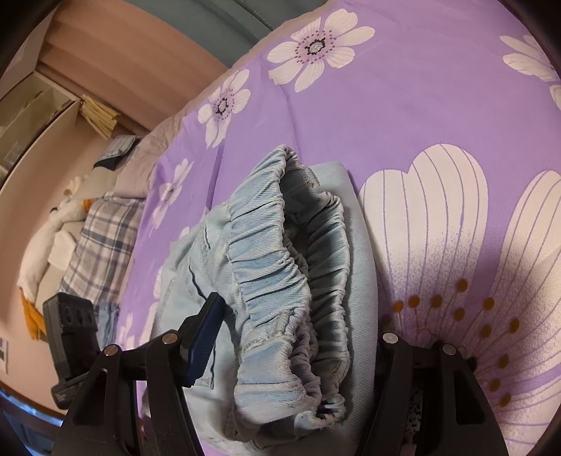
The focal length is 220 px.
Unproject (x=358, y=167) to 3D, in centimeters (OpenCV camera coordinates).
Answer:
(5.4, -5.0, 13.5)

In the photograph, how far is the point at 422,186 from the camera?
0.096 m

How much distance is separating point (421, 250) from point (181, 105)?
1.581 meters

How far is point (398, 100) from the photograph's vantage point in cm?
13.3

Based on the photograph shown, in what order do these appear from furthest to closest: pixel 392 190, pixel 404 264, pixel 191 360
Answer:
pixel 392 190, pixel 404 264, pixel 191 360

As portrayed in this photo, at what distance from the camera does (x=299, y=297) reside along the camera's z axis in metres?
0.073

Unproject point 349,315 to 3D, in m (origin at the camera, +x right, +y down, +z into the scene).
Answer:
(0.030, 0.032, 0.085)

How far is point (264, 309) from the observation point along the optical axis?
7.7 cm

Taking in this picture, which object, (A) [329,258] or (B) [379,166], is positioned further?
(B) [379,166]

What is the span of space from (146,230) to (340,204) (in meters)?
0.699

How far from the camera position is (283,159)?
0.294 feet

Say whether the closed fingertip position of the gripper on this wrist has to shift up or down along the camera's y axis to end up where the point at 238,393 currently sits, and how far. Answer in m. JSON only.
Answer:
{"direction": "down", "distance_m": 0.019}

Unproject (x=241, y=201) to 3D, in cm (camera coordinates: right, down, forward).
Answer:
(-1.7, -1.7, 9.4)

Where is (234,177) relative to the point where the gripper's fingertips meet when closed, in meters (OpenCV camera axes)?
(-0.062, -0.121, 0.147)

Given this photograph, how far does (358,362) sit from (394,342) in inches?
0.64

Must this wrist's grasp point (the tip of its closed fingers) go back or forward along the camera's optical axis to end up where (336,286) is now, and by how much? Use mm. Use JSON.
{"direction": "back", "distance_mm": 38}

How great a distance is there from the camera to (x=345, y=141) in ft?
0.513

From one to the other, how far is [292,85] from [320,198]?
30.5 cm

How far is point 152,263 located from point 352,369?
45.7 cm

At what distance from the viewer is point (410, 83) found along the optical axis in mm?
131

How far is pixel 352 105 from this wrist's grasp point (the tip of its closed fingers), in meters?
0.188

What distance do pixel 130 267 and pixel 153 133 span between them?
749 mm

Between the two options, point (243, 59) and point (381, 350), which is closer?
point (381, 350)

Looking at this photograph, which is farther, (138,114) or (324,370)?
(138,114)

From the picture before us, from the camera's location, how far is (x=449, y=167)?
87 mm

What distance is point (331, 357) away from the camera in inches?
3.01

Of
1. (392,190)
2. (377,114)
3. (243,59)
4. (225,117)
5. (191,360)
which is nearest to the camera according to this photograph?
(191,360)
